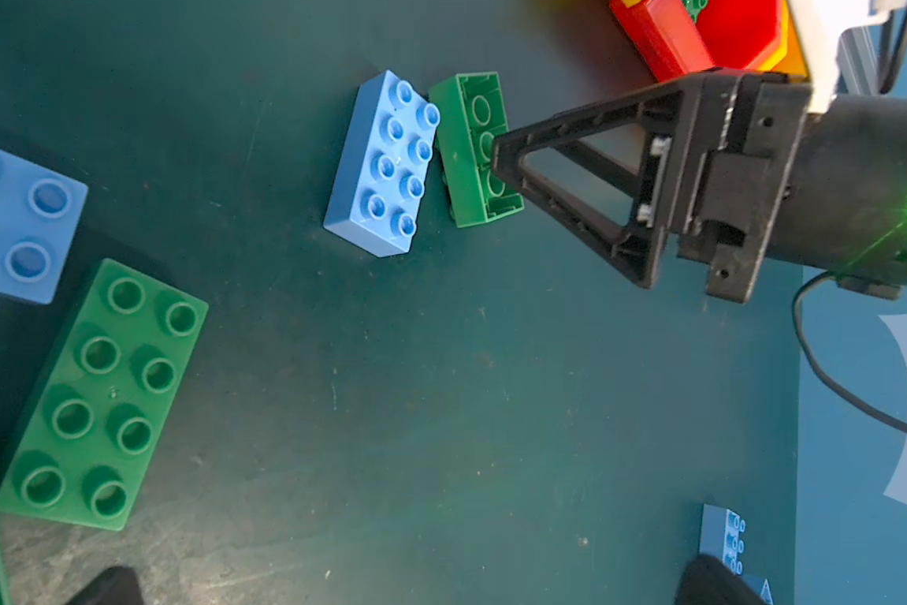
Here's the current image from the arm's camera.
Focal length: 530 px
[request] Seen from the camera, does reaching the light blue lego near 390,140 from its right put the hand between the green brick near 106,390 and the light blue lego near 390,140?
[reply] no
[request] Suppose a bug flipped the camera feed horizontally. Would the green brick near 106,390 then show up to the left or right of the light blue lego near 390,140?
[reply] right
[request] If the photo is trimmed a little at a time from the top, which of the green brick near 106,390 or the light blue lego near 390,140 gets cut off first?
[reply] the light blue lego
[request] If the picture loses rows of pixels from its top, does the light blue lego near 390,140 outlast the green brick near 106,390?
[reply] no
